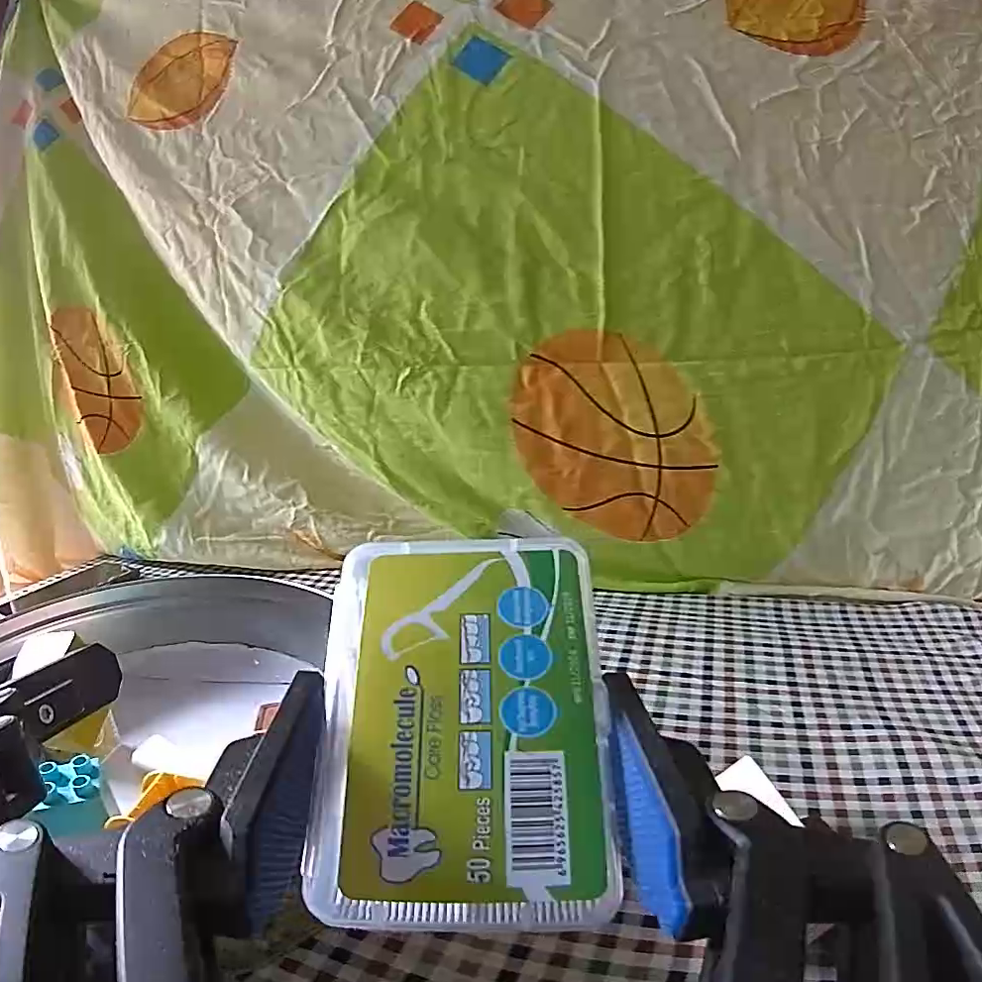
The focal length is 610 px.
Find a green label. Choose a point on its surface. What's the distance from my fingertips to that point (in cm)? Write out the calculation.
Where the fingertips would meet: at (463, 696), depth ≈ 12.9 cm
Green label: at (476, 796), depth ≈ 9.0 cm
Forward = object depth − fingertip depth = 9.0 − 12.9 = -3.9 cm
Right of the fingertips ≈ 0.2 cm
Down from the fingertips ≈ 0.6 cm
Total distance = √(forward² + right² + down²) = √((-3.9)² + 0.2² + 0.6²) = 4.0 cm
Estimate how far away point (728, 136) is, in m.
0.342
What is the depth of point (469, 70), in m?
0.374
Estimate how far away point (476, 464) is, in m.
0.469
